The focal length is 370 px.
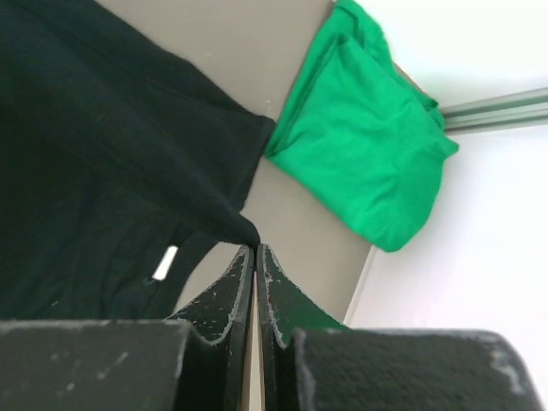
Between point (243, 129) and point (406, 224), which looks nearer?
point (243, 129)

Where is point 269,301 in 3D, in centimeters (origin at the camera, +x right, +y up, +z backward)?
(-0.1, -2.3, -8.9)

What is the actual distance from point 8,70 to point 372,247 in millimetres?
415

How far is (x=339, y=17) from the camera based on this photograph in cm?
41.4

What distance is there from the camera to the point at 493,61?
0.42 m

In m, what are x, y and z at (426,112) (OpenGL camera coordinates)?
(0.192, 0.118, -0.469)

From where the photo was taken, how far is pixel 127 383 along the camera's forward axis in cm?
3.1

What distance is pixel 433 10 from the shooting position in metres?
0.39

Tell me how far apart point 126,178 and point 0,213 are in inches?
3.68

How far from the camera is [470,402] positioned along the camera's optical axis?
0.03 meters

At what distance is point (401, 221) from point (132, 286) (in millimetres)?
308

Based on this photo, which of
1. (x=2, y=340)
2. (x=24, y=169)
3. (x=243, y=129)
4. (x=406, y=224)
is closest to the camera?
(x=2, y=340)

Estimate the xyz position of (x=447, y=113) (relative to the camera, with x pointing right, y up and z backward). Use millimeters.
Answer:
(247, 132, -531)

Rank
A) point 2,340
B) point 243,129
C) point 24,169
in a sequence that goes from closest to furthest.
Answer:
point 2,340
point 24,169
point 243,129

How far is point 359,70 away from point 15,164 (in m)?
0.34

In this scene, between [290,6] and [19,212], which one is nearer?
[19,212]

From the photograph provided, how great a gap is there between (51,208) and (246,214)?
0.18m

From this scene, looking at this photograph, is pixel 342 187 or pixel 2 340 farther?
pixel 342 187

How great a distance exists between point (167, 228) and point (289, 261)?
14.4cm

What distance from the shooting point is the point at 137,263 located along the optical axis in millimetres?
327

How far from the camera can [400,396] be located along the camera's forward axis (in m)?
0.03

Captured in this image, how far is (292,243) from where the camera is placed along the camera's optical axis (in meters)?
0.42

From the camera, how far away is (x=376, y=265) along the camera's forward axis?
0.49 m
